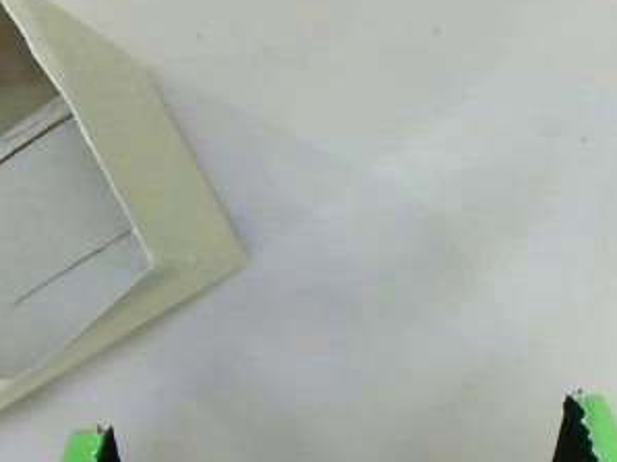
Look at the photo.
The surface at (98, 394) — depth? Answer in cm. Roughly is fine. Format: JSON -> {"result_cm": 24}
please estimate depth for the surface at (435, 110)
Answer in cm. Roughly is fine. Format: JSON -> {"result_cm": 24}
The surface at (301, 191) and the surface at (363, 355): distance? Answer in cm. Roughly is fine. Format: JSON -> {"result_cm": 6}
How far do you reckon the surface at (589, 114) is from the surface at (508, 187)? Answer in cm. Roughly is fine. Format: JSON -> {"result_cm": 4}
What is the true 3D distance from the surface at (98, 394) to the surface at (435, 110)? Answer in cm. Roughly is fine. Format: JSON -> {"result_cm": 15}
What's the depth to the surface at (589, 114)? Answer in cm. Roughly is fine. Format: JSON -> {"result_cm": 23}
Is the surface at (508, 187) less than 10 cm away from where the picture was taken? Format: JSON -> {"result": false}
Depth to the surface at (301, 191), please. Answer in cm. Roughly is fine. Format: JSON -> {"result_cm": 24}
